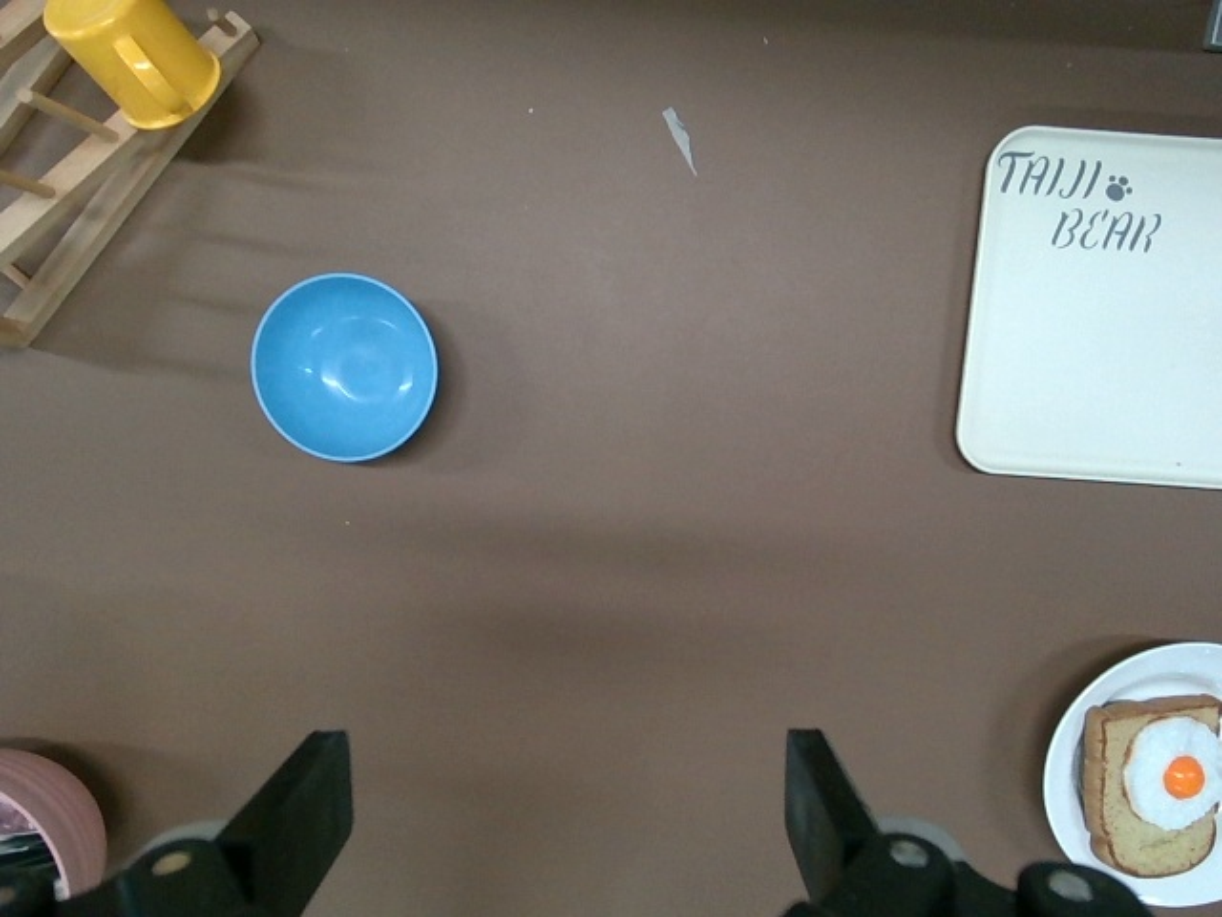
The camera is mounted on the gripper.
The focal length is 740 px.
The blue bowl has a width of 5.1in.
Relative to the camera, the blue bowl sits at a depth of 22.2in.
